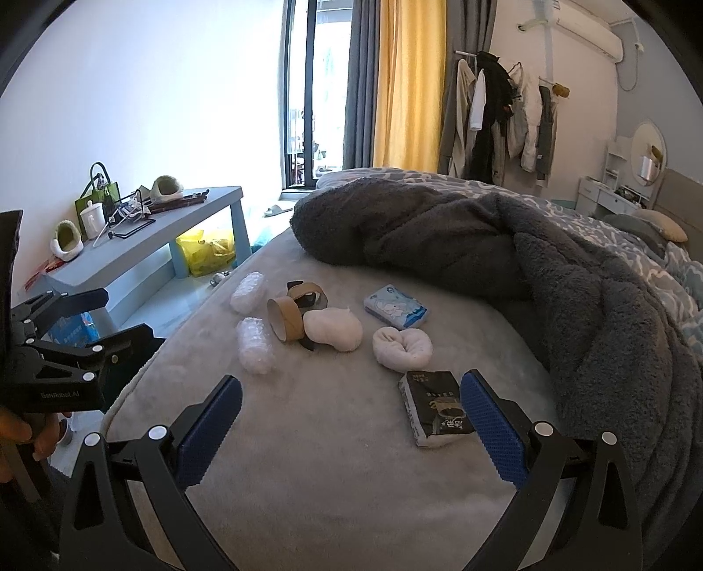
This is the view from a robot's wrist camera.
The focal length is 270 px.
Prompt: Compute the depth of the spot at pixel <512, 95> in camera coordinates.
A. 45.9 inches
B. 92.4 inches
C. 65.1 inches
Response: A. 45.9 inches

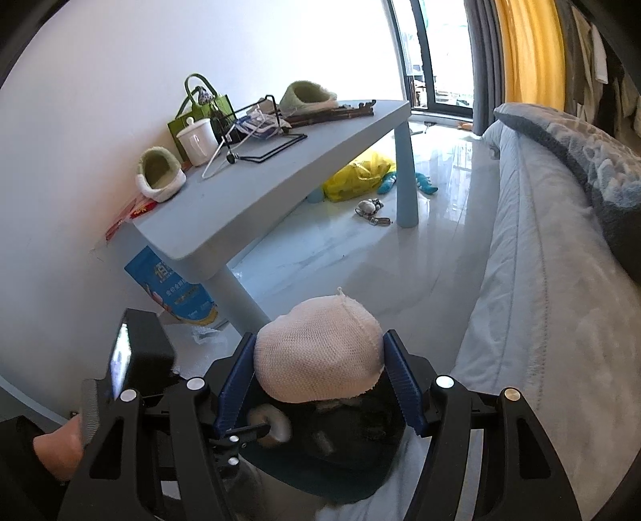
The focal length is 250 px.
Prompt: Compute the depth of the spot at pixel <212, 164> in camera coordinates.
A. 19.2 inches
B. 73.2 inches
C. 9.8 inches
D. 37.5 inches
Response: A. 19.2 inches

